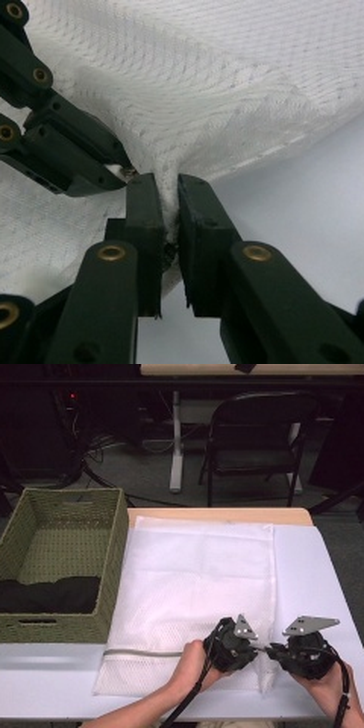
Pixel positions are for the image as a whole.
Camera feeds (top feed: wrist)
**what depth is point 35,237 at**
13.8 cm

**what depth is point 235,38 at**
19.8 cm

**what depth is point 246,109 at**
11.8 cm

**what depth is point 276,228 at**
15.9 cm

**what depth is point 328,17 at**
20.6 cm

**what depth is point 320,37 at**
19.7 cm

